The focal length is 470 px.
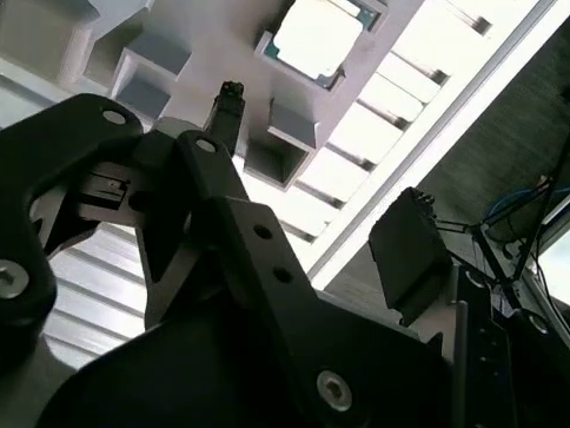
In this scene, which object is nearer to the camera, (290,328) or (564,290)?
(290,328)

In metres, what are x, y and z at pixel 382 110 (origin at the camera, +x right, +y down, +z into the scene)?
(0.068, -0.073, 0.325)

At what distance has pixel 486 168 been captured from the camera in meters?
1.316

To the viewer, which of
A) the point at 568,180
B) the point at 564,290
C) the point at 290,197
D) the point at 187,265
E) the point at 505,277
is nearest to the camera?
the point at 187,265

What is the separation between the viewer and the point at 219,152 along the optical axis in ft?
0.356

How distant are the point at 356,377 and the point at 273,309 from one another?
0.050ft

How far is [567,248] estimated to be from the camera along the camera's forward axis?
1.286 m

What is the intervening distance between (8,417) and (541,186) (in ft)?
4.405

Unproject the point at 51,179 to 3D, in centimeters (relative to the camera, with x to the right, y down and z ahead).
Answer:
(-4.0, -0.6, 8.0)

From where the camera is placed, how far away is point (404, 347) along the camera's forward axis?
3.43 inches

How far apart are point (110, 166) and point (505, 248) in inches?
57.51

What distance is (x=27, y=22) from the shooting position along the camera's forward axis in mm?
152

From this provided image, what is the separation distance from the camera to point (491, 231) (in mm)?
1330

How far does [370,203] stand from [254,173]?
0.111 metres

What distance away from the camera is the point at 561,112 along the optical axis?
1208mm

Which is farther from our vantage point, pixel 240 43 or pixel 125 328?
pixel 125 328

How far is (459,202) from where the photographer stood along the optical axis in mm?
1384

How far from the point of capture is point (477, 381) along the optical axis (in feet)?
0.260

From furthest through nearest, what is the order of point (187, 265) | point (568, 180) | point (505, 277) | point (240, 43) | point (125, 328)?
point (568, 180)
point (505, 277)
point (125, 328)
point (240, 43)
point (187, 265)

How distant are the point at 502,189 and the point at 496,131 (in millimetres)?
193

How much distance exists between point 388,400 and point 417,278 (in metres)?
0.064

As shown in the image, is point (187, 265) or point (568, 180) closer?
point (187, 265)

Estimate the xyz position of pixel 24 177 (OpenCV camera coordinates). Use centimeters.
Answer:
(-4.3, -0.6, 7.7)
